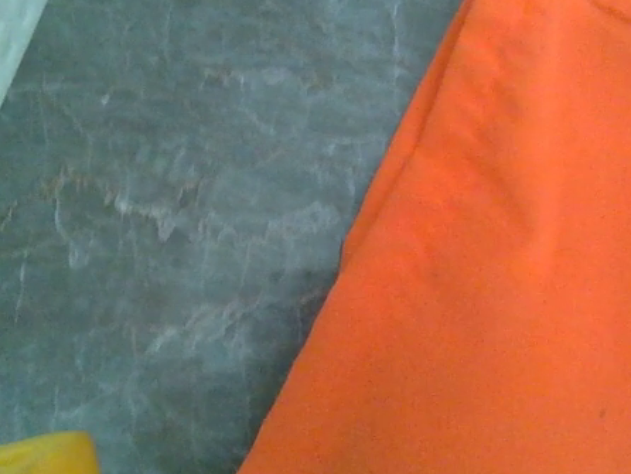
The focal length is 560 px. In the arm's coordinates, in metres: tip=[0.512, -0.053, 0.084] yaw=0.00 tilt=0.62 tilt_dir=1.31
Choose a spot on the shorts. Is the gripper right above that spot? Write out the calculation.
Shorts: at (594, 295)
Going straight down, the gripper lands at: (331, 396)
Error right in the image: about 0.082 m
Error up in the image: about 0.027 m
Image right, in the arm's axes = (cos(yaw), sin(yaw)) = (cos(0.00), sin(0.00)) = (1.000, 0.000)
Image up, in the arm's axes = (-sin(yaw), cos(yaw)) = (0.000, 1.000)
Move = error right * image right + error up * image up = 0.082 * (1.000, 0.000) + 0.027 * (0.000, 1.000) = (0.082, 0.027) m
Goal = tip + move = (0.512, -0.053) + (0.082, 0.027) = (0.594, -0.026) m
Length of the move = sqrt(0.082^2 + 0.027^2) = 0.086 m
Lined up (within 0.02 m)? 0.086 >= 0.02, so no
